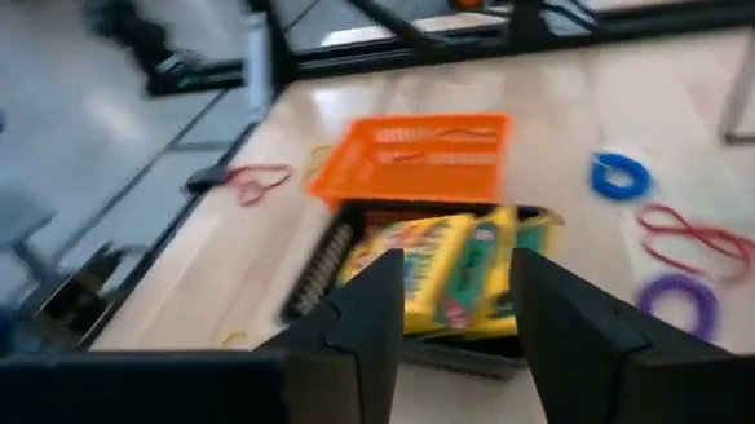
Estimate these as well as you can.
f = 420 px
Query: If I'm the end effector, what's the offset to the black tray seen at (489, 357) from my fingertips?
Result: Should be 2.6 cm right, 9.5 cm down and 7.1 cm forward.
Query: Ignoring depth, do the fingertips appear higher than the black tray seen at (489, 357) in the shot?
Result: Yes.
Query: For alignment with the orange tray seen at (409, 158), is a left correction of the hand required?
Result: Yes.
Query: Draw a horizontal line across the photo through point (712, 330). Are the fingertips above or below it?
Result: The fingertips appear above point (712, 330) in the photo.
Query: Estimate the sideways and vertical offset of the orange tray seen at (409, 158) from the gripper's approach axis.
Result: The alignment correction needed for the orange tray seen at (409, 158) in gripper coordinates is 1.8 cm left and 5.9 cm down.
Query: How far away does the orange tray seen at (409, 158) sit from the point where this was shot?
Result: 41.7 cm or so.
